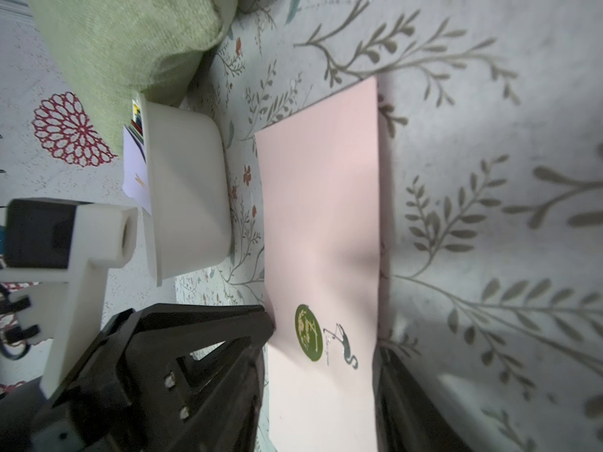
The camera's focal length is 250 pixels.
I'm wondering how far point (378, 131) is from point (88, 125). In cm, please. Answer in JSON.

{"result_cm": 82.7}

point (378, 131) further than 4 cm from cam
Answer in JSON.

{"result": true}

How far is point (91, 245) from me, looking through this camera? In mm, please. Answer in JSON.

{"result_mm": 130}

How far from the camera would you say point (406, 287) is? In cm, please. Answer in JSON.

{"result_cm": 9.1}

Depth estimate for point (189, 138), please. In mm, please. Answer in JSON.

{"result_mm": 220}

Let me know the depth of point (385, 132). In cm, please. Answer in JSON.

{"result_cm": 9.2}

